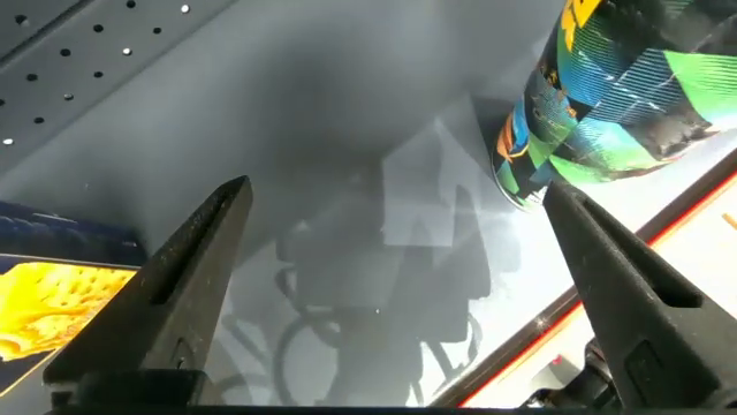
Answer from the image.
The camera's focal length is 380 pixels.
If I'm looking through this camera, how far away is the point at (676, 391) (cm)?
6.8 cm.

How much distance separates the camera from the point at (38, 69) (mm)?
220 mm.

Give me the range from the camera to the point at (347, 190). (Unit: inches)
8.7 in.

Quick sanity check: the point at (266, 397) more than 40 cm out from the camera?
No.

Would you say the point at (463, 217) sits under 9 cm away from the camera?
No.

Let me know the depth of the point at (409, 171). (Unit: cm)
21.9 cm.

